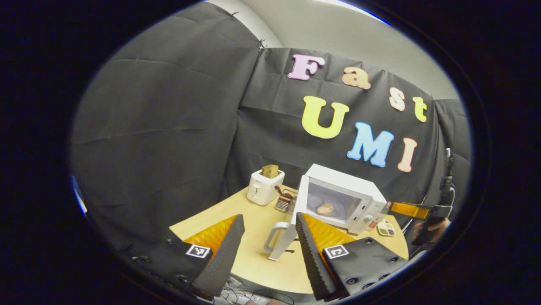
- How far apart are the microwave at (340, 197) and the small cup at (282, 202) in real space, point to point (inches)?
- Estimated: 12.8 inches.
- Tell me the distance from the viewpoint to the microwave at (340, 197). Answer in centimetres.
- Approximately 63.1 centimetres.
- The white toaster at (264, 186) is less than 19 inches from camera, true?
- no
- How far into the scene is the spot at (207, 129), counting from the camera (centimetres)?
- I'd estimate 83.1 centimetres.
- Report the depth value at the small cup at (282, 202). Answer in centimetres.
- Its depth is about 66.0 centimetres.
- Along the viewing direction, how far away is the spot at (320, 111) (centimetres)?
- About 92.5 centimetres from the camera.
